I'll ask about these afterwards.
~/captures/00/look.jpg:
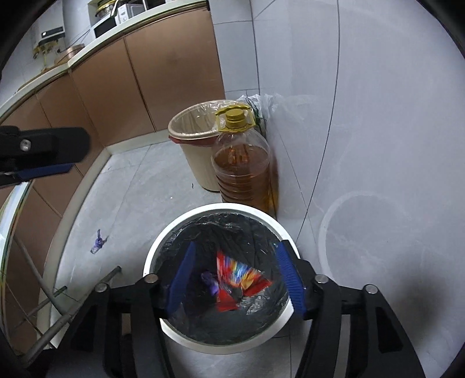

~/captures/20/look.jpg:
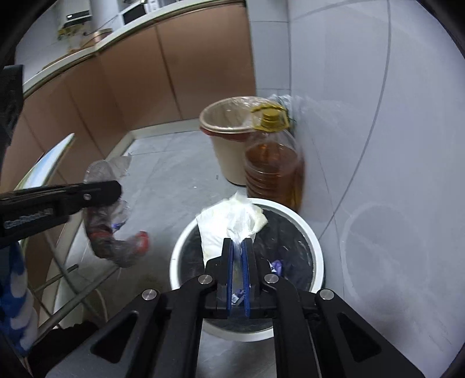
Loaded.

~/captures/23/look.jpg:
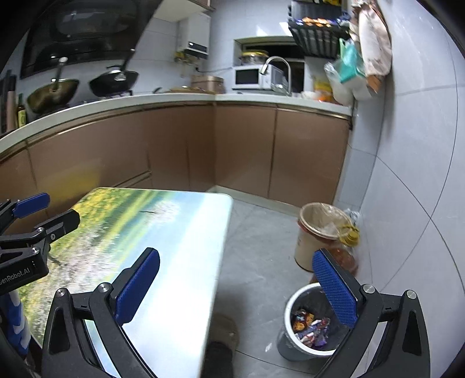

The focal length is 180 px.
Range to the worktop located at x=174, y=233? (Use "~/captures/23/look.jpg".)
Approximately 39.3 cm
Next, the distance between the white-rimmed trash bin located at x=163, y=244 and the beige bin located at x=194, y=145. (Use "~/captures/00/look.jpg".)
Approximately 31.6 cm
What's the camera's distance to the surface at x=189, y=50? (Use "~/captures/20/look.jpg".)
Approximately 63.0 cm
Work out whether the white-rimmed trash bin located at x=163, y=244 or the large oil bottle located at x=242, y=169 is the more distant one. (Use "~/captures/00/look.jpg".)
The large oil bottle
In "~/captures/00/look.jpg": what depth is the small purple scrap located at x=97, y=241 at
Approximately 58.1 cm
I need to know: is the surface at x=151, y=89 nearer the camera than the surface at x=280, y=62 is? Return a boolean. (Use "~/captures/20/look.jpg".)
False
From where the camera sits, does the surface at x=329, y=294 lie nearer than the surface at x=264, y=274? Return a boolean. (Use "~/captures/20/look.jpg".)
True
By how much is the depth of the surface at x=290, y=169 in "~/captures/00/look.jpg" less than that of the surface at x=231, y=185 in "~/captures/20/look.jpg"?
40.1 cm
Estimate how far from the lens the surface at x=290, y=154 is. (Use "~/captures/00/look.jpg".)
Approximately 31.2 cm
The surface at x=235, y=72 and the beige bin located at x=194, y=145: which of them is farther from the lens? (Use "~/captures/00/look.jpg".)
The surface at x=235, y=72
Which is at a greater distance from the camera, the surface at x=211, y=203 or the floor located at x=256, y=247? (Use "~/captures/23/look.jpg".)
The floor located at x=256, y=247
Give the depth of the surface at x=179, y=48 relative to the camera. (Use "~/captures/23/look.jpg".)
Approximately 116.3 cm
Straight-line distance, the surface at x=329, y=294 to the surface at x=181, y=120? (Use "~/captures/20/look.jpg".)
Approximately 111.0 cm
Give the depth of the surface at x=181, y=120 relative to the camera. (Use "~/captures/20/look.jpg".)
Approximately 97.7 cm
